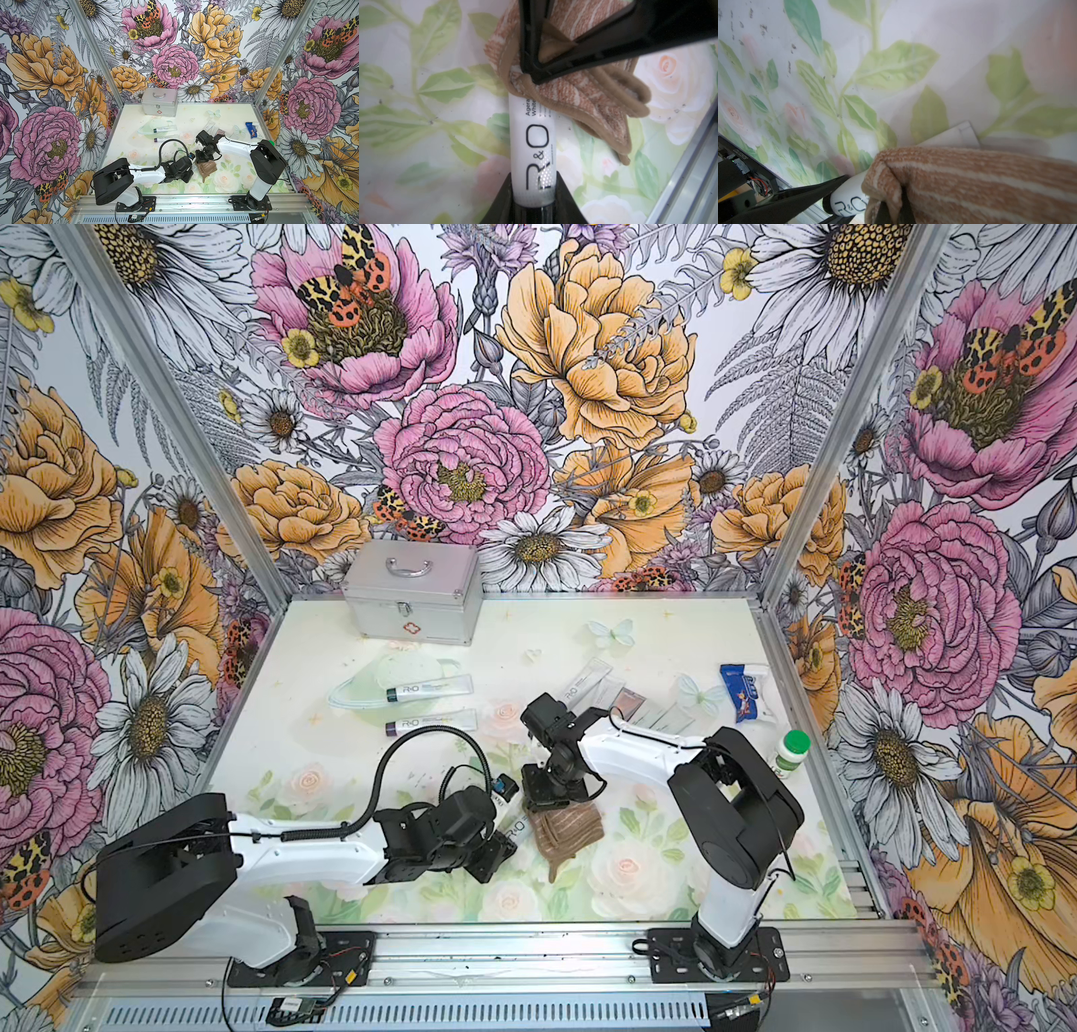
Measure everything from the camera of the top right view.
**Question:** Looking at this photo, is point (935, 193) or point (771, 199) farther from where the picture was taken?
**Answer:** Point (771, 199)

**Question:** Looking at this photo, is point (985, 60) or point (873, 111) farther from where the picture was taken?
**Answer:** Point (873, 111)

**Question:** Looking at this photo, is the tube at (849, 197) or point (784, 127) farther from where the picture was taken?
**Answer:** Point (784, 127)

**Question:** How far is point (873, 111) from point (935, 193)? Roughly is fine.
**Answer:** Roughly 69 mm

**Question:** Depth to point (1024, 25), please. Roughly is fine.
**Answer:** Roughly 54 mm

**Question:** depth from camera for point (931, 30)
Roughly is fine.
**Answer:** Roughly 67 mm

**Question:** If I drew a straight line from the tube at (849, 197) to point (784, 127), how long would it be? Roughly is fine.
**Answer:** Roughly 136 mm

